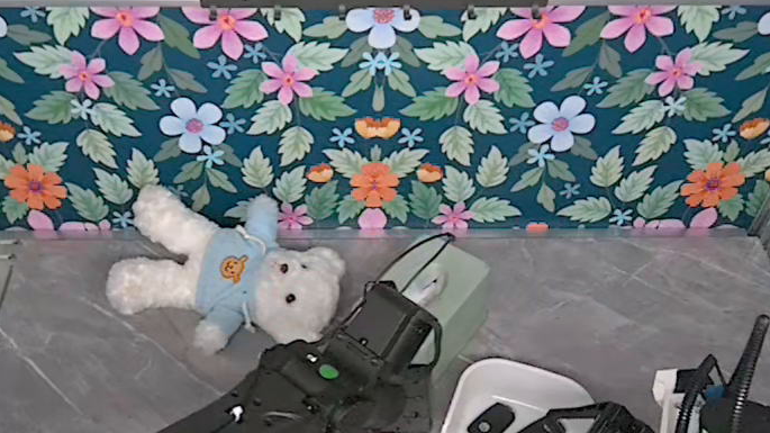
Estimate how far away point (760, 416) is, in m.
0.652
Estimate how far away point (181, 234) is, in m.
1.105
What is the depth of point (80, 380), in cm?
106.5
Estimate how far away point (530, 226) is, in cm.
125.5
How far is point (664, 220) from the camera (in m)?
1.240
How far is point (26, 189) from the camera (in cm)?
120.0
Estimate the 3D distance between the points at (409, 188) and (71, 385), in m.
0.546
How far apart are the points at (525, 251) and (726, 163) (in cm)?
30.5
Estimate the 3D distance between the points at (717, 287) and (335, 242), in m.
0.550
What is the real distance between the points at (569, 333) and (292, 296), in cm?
38.6
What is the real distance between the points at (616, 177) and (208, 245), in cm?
59.4
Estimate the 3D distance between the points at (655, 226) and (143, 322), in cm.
78.1
